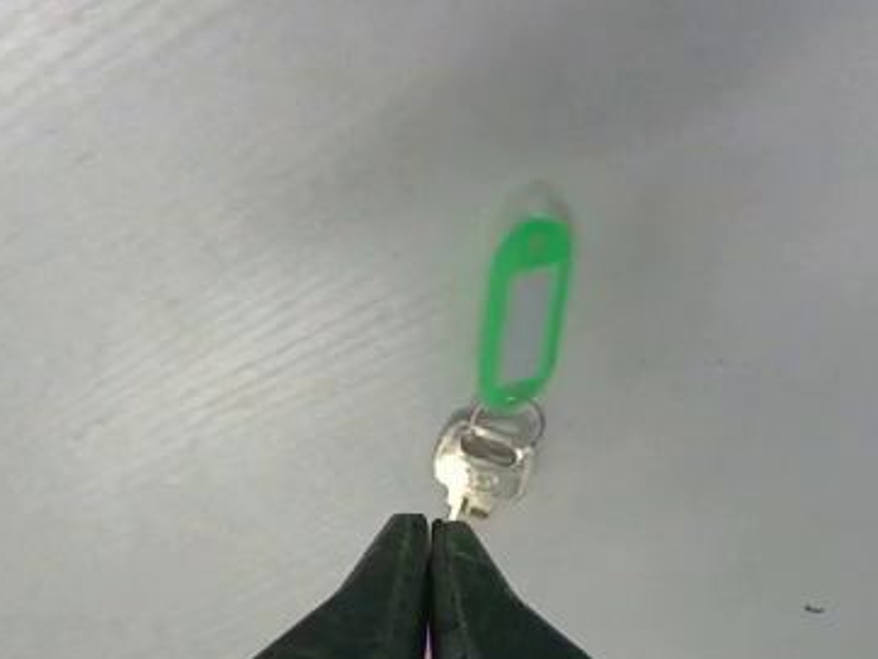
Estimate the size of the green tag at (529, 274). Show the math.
True size ~ 5.1 cm
Edges: (508, 408), (541, 202)
Size in pixels = sqrt((541 - 508)**2 + (408 - 202)**2) = 209 px
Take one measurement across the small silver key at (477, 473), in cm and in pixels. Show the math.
True size ~ 2.5 cm
Edges: (436, 451), (517, 495)
Size in pixels = sqrt((517 - 436)**2 + (495 - 451)**2) = 92 px
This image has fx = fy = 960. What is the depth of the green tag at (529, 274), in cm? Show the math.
Depth = focal length * true size / size in pixels = 960 * 5.1 / 209 = 23.4 cm
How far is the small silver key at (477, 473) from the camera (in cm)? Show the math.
Depth = focal length * true size / size in pixels = 960 * 2.5 / 92 = 26.1 cm
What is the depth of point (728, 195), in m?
0.220
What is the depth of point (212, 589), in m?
0.256
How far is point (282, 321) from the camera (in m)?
0.223
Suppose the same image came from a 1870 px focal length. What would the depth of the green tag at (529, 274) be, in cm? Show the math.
Depth = focal length * true size / size in pixels = 1870 * 5.1 / 209 = 45.6 cm
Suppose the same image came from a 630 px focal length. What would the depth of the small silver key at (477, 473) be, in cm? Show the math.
Depth = focal length * true size / size in pixels = 630 * 2.5 / 92 = 17.1 cm
